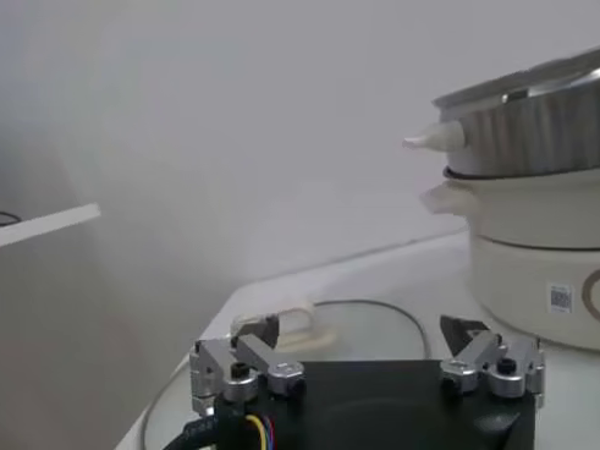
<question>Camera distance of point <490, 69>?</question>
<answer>61.5 centimeters</answer>
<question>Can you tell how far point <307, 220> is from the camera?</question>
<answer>71.5 centimeters</answer>
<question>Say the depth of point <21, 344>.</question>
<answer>84.9 centimeters</answer>
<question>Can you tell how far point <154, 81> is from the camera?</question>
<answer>69.1 centimeters</answer>
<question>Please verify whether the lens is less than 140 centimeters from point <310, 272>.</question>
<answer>Yep</answer>
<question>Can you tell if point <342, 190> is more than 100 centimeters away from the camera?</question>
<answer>Nope</answer>
